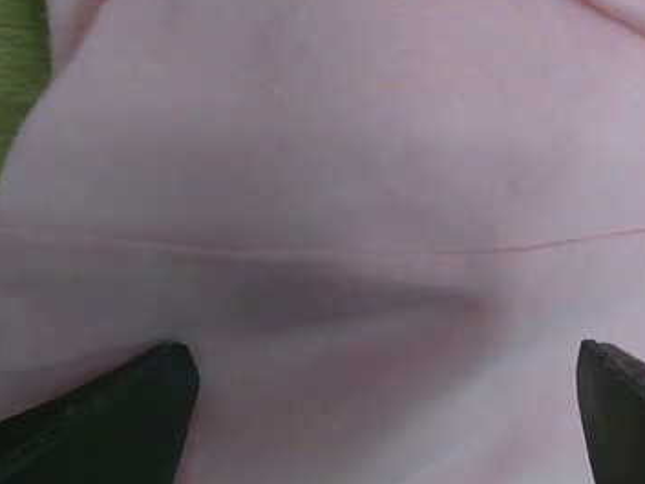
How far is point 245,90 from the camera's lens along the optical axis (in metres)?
0.14

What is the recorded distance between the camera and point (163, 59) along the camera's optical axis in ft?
0.45

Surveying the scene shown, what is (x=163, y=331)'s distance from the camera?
0.15 metres

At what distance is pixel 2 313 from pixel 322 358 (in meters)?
0.07

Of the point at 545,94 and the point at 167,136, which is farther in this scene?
the point at 545,94

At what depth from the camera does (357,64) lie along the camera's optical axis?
149 mm

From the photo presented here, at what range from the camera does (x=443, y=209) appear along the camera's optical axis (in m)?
0.17

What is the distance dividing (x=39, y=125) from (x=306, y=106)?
0.05 meters

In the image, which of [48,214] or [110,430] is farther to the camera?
[48,214]

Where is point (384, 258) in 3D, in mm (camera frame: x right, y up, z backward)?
(14, -4, -162)

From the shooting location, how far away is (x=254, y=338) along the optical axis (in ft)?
0.52

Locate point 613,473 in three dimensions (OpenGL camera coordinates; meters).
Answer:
(0.051, -0.041, -0.119)

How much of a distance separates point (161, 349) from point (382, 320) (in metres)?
0.05

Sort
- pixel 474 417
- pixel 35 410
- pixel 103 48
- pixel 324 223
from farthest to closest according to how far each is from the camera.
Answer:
pixel 474 417
pixel 324 223
pixel 103 48
pixel 35 410

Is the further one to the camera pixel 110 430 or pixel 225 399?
pixel 225 399

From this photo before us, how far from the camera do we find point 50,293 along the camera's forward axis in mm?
141

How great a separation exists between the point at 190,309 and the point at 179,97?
1.68 inches

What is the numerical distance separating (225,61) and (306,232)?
0.04m

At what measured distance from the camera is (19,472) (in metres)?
0.09

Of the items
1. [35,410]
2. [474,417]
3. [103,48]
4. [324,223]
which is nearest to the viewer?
[35,410]

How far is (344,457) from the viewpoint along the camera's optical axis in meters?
0.17

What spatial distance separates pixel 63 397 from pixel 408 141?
86mm

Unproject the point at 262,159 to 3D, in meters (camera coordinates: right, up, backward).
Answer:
(-0.012, 0.016, -0.148)
